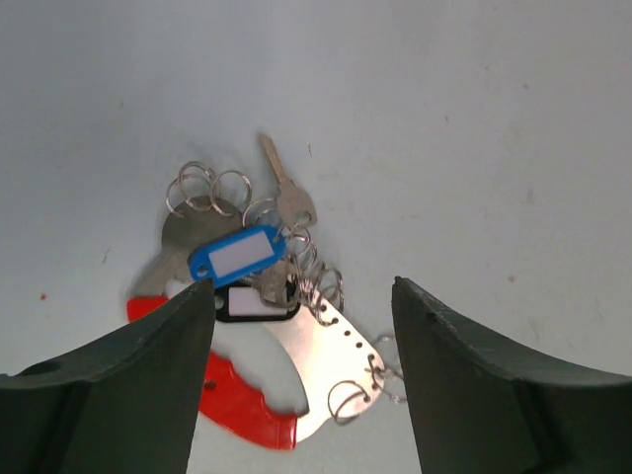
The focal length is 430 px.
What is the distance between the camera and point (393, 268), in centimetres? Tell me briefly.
Point (393, 268) appears at a camera distance of 24.1 centimetres.
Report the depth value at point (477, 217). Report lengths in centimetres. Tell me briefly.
Seen from the camera, point (477, 217) lies at a depth of 25.1 centimetres.
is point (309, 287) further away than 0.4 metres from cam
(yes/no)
No.
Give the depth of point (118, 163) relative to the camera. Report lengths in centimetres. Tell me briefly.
The distance between the lens and point (118, 163) is 20.5 centimetres.
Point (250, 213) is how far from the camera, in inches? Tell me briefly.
In camera coordinates, point (250, 213) has a depth of 8.7 inches.
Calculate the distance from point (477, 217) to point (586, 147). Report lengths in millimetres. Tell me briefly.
The estimated distance from point (586, 147) to point (477, 217) is 86 millimetres.
